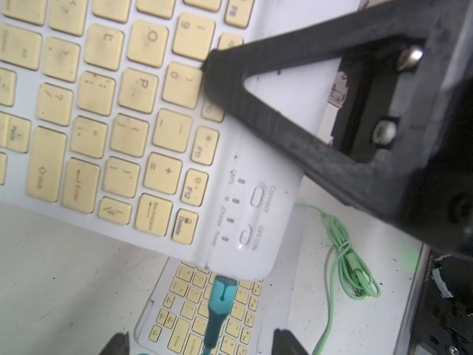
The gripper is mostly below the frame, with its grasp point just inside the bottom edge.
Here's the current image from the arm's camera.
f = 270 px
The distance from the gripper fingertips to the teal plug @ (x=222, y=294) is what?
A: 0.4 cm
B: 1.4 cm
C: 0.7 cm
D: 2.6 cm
D

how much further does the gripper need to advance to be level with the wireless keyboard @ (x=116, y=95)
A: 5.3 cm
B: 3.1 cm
A

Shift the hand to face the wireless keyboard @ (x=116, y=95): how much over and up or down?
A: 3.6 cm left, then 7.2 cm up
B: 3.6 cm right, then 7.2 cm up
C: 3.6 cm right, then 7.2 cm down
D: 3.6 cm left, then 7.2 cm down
A

